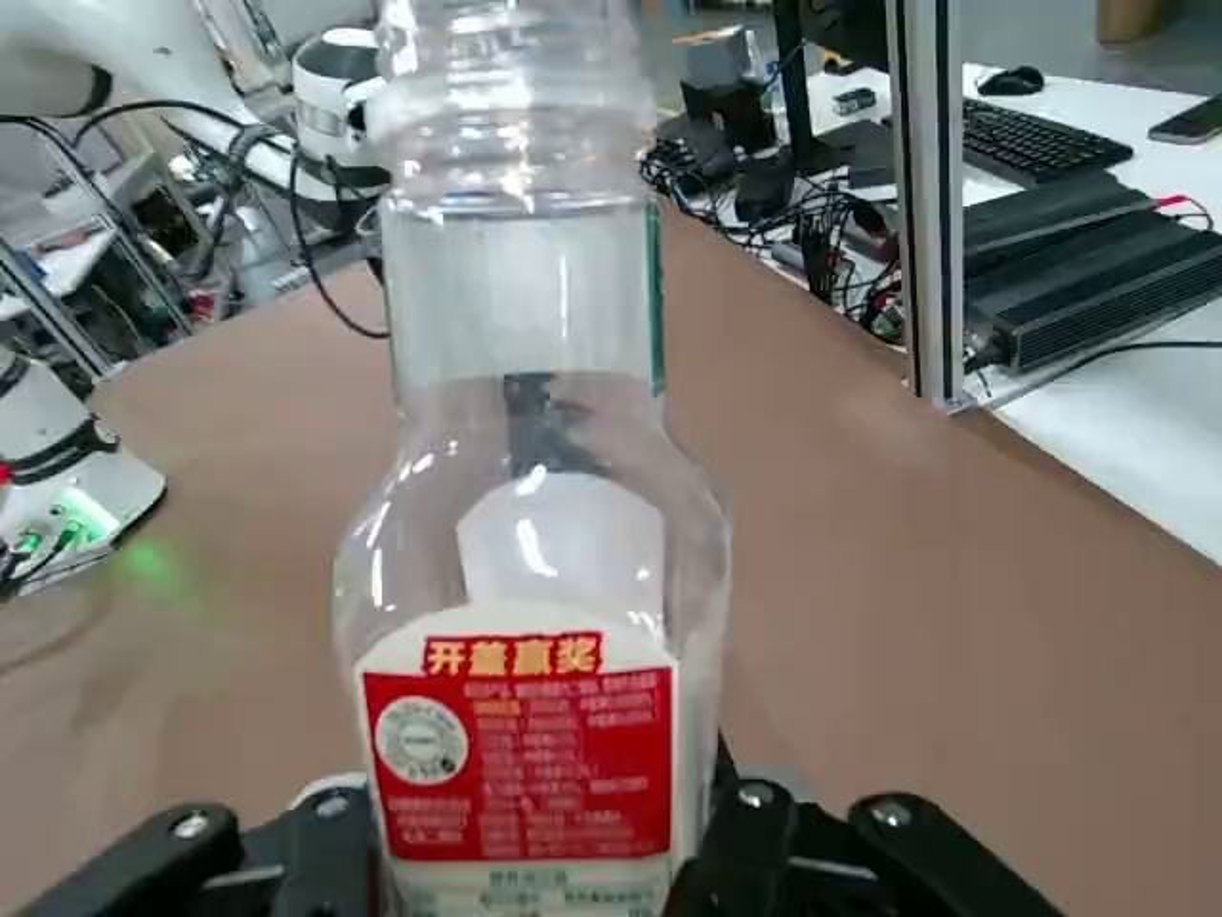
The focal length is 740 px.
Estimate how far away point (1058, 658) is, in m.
0.513
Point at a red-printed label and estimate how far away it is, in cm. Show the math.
Pixel: (516, 753)
Edge pixels: (374, 749), (670, 744)
Size in the image = √((670 - 374)² + (749 - 744)²) = 296 px
Physical size ≈ 3.9 cm
Distance = focal length · physical size / size in the image = 740 · 3.9 / 296 = 9.8 cm
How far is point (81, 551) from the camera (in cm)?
97.3
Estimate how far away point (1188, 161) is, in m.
0.940
